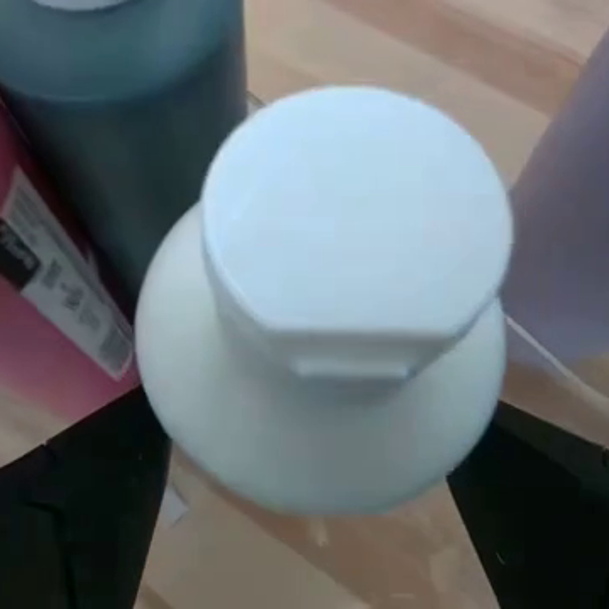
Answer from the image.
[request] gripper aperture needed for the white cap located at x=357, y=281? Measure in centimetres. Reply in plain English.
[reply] Close to 2.8 cm.
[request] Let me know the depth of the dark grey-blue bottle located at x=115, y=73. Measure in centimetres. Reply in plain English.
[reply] About 8.7 cm.
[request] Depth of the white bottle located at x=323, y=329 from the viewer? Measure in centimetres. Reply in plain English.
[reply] Looks like 4.8 cm.
